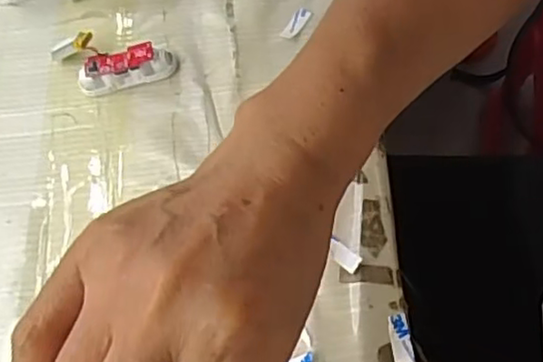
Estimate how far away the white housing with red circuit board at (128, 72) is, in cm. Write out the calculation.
Opposite edges: (77, 83), (177, 56)
True span: about 6.7 cm
Apparent span = sqrt((177 - 77)^2 + (83 - 56)^2) = 104 px
Focal length: about 640 px
Distance = focal length * true span / apparent span = 640 * 6.7 / 104 = 41.2 cm
